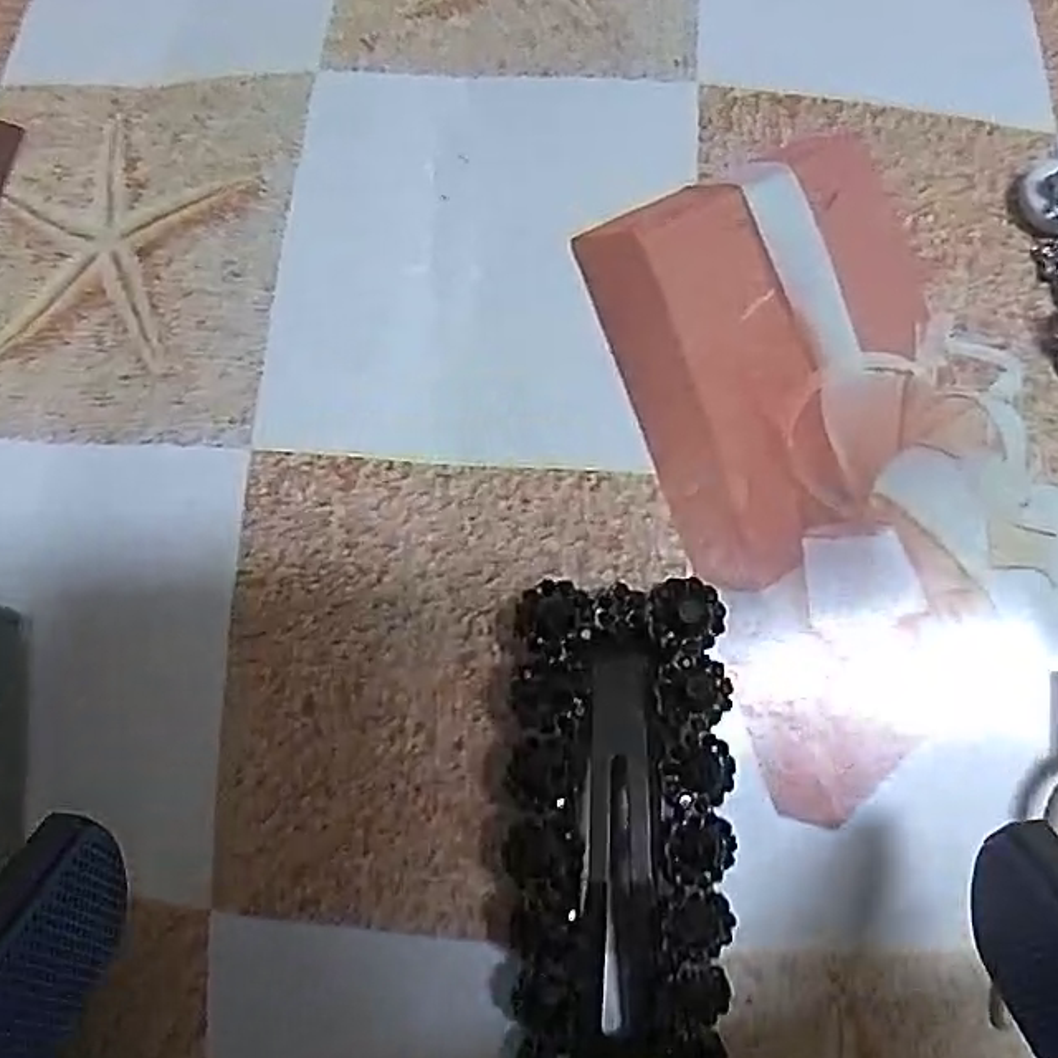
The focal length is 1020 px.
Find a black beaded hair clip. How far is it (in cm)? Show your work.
Location: (620, 845)
Opposite edges: (505, 867), (726, 867)
Apparent size = 726 - 505 = 221 px
Real size ≈ 2.9 cm
Distance = focal length · real size / apparent size = 1020 · 2.9 / 221 = 13.4 cm
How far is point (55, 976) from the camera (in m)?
0.088
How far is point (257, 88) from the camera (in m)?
0.154
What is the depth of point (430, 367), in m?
0.145
